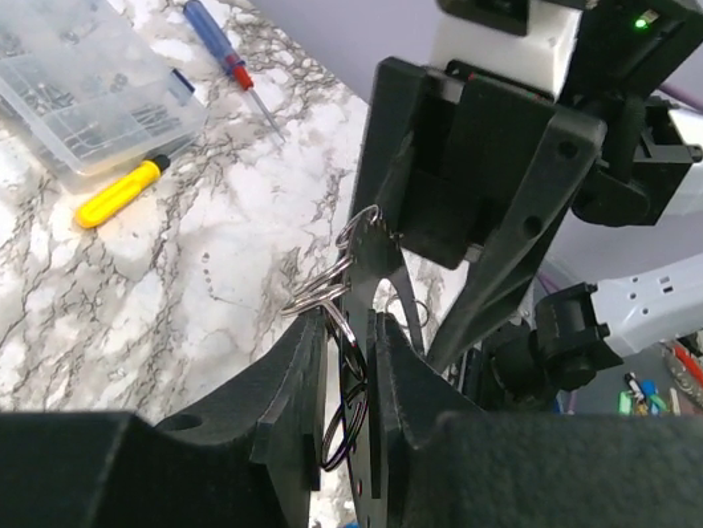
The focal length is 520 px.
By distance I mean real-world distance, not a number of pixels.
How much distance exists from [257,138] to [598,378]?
1.849 ft

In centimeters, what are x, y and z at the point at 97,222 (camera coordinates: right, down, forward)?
(-19.0, -3.1, 39.4)

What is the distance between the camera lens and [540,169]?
201 millimetres

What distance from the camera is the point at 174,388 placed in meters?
0.379

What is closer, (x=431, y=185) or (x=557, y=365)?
(x=431, y=185)

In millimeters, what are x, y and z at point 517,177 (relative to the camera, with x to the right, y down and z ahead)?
(72, -38, 221)

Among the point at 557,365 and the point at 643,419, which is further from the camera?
the point at 557,365

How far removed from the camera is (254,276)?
467mm

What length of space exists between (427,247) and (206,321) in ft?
0.733

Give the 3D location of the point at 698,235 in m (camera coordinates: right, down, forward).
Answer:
(0.510, -0.042, 0.738)

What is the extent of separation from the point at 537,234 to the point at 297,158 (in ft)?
1.341

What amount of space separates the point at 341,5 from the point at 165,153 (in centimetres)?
34.6

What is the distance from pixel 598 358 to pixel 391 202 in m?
0.360

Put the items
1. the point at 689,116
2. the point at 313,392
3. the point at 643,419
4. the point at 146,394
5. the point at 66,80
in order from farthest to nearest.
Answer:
the point at 66,80, the point at 146,394, the point at 689,116, the point at 313,392, the point at 643,419

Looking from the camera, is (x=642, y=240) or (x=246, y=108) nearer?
(x=246, y=108)

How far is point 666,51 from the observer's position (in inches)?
9.40

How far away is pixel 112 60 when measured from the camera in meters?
0.442

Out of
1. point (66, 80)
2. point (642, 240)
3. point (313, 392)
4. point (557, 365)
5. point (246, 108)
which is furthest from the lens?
point (642, 240)

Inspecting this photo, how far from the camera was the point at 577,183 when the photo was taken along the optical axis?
0.648 ft

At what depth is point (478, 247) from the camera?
253 millimetres

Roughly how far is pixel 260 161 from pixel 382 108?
342mm

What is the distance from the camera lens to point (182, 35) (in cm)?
56.4

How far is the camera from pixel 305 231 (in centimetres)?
53.1
